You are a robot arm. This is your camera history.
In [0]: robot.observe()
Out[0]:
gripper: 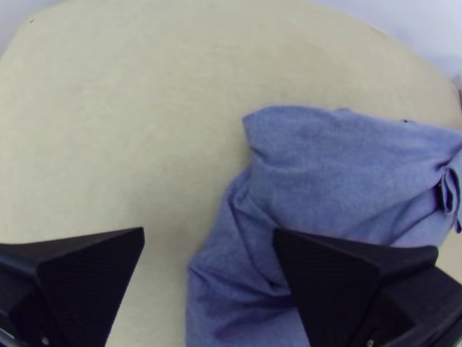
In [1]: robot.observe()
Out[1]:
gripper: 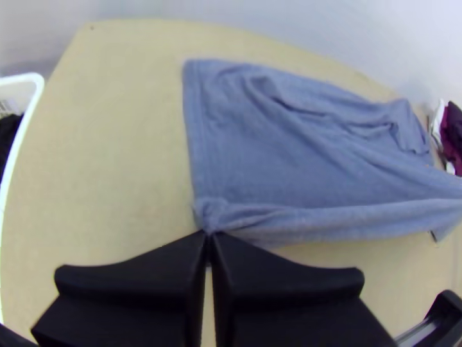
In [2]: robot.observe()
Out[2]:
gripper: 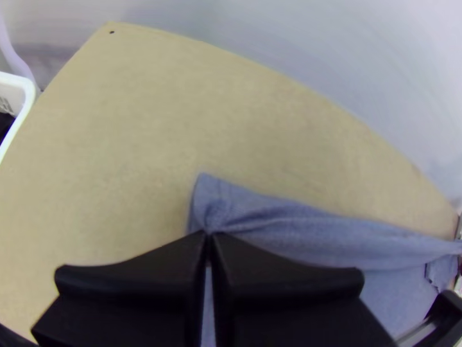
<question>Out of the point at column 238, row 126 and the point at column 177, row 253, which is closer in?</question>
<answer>The point at column 177, row 253 is closer to the camera.</answer>
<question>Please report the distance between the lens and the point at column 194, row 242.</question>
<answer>Looks like 3.3 inches.</answer>
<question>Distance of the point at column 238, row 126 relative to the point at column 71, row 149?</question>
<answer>They're about 6.5 inches apart.</answer>
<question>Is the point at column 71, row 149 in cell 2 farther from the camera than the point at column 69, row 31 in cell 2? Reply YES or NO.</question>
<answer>NO.</answer>
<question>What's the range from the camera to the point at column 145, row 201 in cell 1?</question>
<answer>The point at column 145, row 201 in cell 1 sits about 8.0 inches away.</answer>
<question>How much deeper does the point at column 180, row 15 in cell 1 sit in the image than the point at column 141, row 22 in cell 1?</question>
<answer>It's 2.6 inches deeper.</answer>
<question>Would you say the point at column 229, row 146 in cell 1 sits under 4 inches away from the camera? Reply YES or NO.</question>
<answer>NO.</answer>
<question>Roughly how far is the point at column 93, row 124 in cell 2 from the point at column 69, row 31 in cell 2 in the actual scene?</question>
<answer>It comes to 13.2 inches.</answer>
